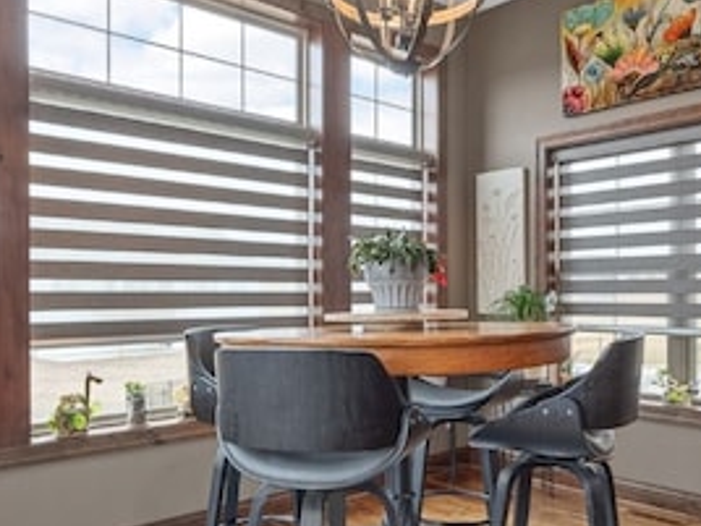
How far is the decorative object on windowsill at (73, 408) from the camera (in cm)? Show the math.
Edges: (89, 370), (69, 437)
True size ≈ 29.5 cm
Size in the image = √((89 − 69)² + (437 − 370)²) = 70 px
Focal length ≈ 730 px
Distance = focal length × true size / size in the image = 730 × 29.5 / 70 = 307.6 cm
